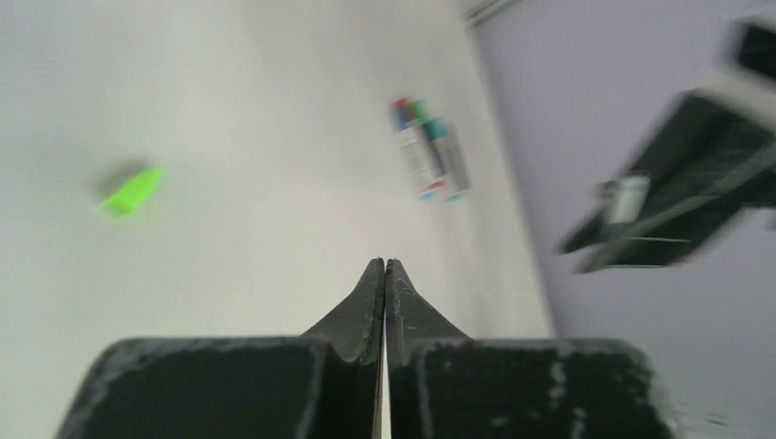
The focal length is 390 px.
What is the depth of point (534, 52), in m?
0.80
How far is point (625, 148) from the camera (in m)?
0.70
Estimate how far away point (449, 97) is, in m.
0.62
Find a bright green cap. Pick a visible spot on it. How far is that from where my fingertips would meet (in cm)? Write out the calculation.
Where the fingertips would meet: at (385, 268), depth ≈ 14.9 cm
Bright green cap: at (138, 187), depth ≈ 22.8 cm
Ahead = object depth − fingertip depth = 22.8 − 14.9 = 7.9 cm
Right of the fingertips ≈ -14.5 cm
Down from the fingertips ≈ -3.7 cm
Distance = √(ahead² + right² + down²) = √(7.9² + (-14.5)² + (-3.7)²) = 16.9 cm
